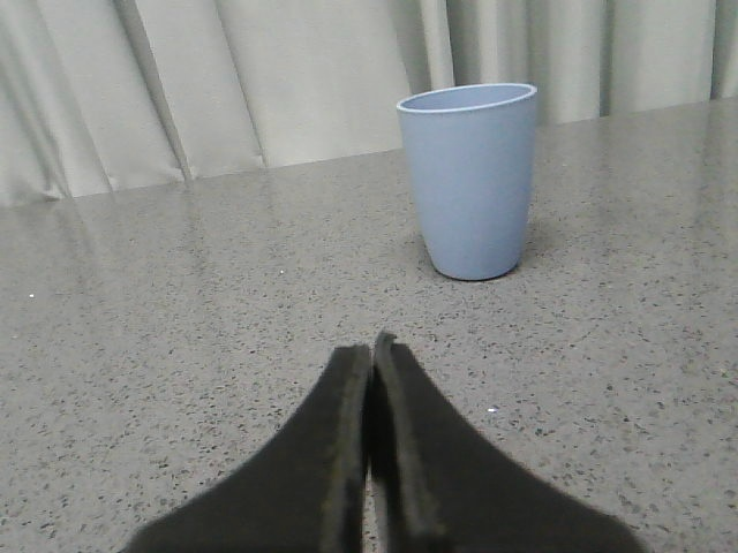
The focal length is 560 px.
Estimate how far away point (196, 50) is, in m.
0.599
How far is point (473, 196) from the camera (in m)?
0.309
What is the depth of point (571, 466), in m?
0.201
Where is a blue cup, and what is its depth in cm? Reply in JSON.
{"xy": [467, 135], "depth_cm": 29.2}
